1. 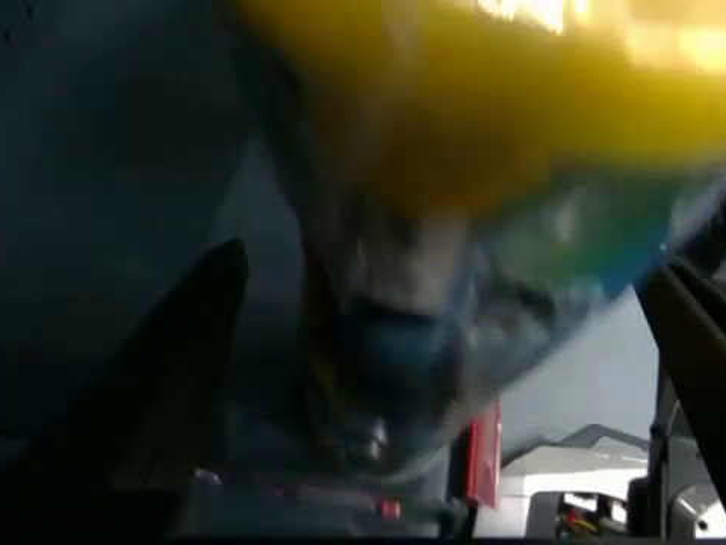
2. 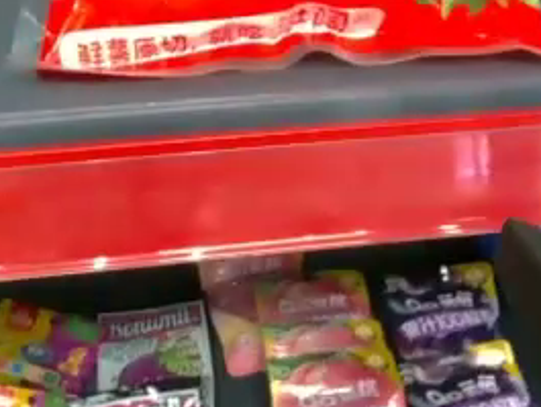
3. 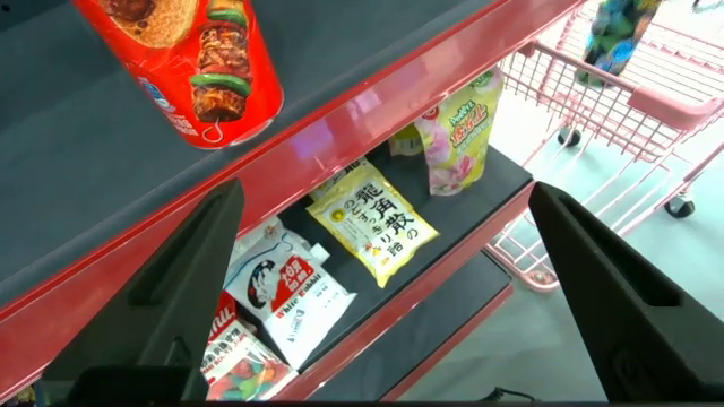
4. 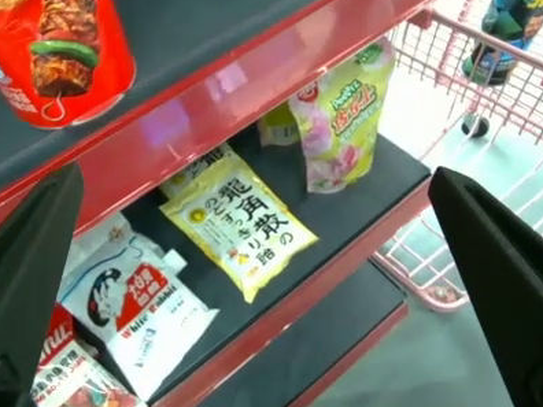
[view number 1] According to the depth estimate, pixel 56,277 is 25.0 cm from the camera.
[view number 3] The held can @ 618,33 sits 51.7 cm from the camera.
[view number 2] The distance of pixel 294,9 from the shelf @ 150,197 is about 7.7 cm.
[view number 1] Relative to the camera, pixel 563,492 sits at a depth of 89.9 cm.
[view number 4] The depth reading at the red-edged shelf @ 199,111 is 23.4 cm.
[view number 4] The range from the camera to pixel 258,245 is 61.1 cm.
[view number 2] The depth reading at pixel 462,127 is 22.2 cm.
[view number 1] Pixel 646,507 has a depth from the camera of 39.7 cm.
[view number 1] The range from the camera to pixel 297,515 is 20.2 cm.
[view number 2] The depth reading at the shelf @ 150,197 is 20.4 cm.
